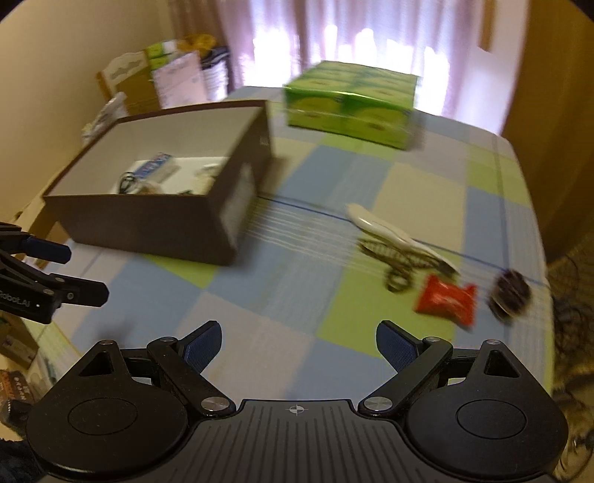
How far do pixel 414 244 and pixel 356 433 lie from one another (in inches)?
12.69

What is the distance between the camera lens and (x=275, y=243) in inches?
14.48

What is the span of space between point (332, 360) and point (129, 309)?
263 millimetres

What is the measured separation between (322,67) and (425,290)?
0.572 metres

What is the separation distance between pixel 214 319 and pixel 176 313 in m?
0.051

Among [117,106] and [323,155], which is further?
[117,106]

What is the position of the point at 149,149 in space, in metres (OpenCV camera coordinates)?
(-0.314, -0.230, 0.507)

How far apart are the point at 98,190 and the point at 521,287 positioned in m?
0.718

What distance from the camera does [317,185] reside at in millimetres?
435

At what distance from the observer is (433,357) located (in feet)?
0.250

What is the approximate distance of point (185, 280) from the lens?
1.116 feet

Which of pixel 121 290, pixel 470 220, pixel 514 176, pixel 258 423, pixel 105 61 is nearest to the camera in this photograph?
pixel 258 423

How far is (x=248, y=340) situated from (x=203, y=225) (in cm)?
13.4

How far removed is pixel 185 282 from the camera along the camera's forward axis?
33.8 cm

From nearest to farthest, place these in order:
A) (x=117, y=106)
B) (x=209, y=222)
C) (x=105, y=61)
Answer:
(x=209, y=222) → (x=117, y=106) → (x=105, y=61)

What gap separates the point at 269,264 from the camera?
348 millimetres

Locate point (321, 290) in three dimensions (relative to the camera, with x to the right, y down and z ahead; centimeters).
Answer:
(3.0, 3.8, 32.1)

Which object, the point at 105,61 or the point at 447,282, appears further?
the point at 105,61

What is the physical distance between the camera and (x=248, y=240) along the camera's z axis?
0.373m

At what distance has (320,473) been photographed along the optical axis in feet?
0.125

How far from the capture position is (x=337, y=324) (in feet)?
0.964

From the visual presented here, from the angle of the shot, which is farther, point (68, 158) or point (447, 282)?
point (68, 158)

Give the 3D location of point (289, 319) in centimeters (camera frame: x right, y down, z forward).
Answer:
(-0.6, 6.8, 30.1)
